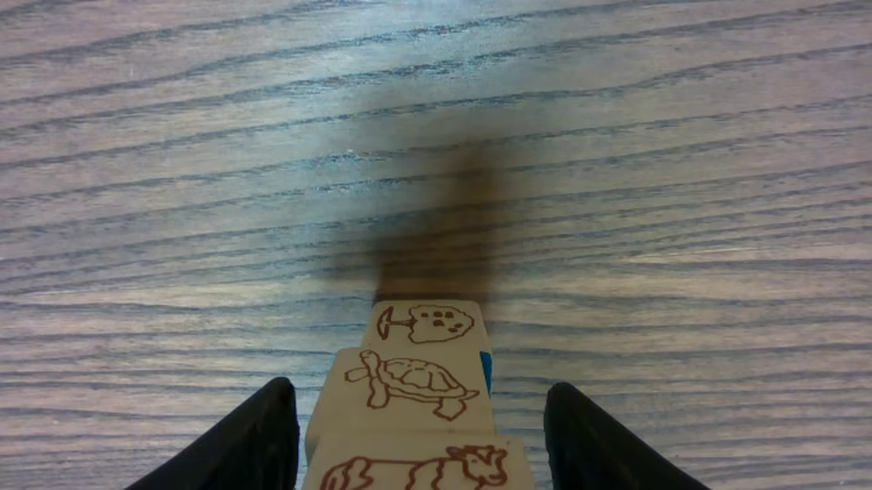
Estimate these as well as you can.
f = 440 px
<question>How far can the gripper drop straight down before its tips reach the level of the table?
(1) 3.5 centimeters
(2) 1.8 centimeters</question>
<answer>(1)</answer>
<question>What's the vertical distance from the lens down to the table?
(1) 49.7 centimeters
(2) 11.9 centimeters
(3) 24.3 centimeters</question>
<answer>(2)</answer>
